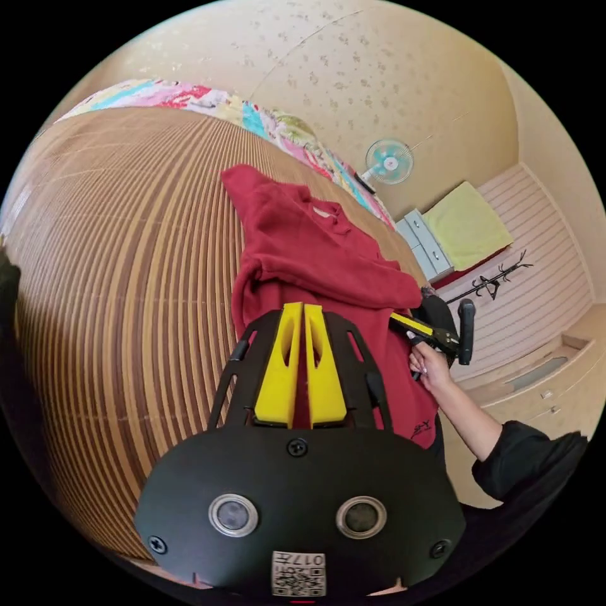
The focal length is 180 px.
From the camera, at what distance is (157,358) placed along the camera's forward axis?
151 millimetres

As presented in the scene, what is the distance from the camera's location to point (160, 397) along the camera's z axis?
137 millimetres

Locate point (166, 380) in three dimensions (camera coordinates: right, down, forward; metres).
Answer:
(-0.154, 0.078, 0.149)

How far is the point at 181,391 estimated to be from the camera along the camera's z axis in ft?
0.507

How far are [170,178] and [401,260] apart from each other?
1.251 metres

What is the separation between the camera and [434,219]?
7.836 ft

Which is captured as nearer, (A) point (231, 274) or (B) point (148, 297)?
(B) point (148, 297)

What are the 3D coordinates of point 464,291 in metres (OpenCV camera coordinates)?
(2.712, -0.311, 2.291)

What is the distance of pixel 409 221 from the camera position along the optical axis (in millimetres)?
2558

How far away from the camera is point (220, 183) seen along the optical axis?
314mm

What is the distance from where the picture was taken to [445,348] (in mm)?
319

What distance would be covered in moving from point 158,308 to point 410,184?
315.9 centimetres

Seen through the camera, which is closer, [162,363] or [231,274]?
[162,363]

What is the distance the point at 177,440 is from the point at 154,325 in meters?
0.132

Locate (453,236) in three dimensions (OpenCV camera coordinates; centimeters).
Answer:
(244.1, -121.1, 217.6)

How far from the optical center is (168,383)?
5.85 inches

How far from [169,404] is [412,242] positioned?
3.333m

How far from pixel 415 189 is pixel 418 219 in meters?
0.552

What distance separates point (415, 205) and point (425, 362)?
3.298m

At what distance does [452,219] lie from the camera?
215.9 centimetres
